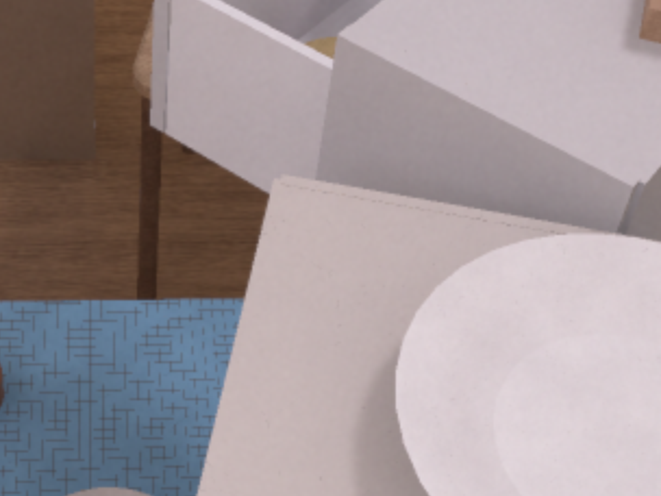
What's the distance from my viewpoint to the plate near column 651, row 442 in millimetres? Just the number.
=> 597
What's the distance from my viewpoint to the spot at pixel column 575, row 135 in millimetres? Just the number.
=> 707
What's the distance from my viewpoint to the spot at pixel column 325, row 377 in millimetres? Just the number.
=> 605
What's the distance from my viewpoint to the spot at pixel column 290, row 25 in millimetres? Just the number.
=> 976
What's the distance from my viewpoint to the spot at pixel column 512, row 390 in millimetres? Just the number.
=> 607
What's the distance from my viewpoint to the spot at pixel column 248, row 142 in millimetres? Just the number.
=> 870
